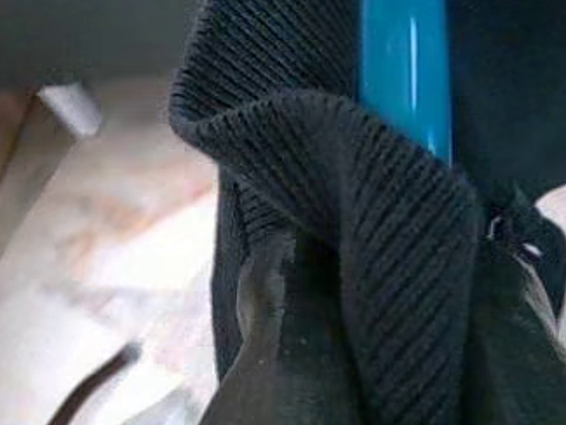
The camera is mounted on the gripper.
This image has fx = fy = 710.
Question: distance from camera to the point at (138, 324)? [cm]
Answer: About 97.3 cm.

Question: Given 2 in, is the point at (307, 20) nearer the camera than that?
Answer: nope

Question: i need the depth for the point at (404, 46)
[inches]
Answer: It's roughly 3.2 in from the lens.

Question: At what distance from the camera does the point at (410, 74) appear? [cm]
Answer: I'd say 8.1 cm.

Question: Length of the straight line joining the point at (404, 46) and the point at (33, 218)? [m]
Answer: That's roughly 1.141 m.

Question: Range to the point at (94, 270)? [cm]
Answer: 105.0 cm or so.

